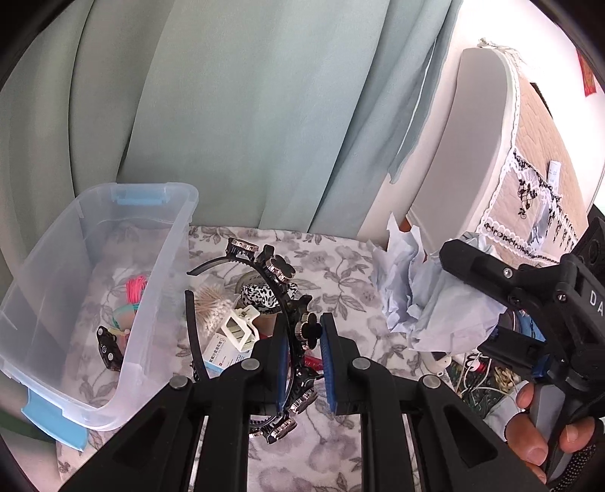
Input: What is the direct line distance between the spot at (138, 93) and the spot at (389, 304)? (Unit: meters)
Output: 0.413
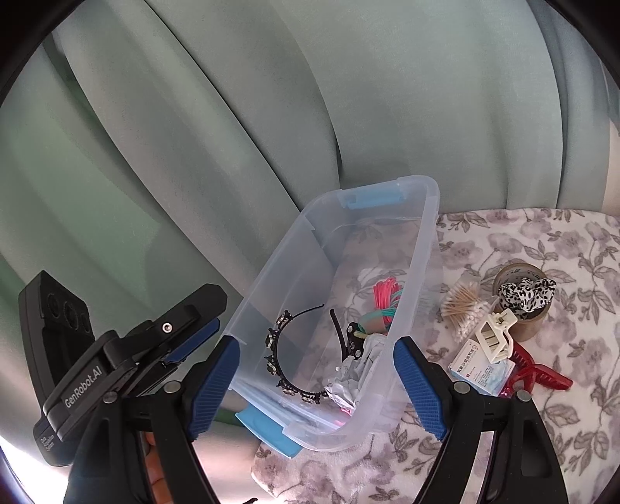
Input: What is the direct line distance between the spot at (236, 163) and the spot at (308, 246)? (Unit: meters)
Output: 0.166
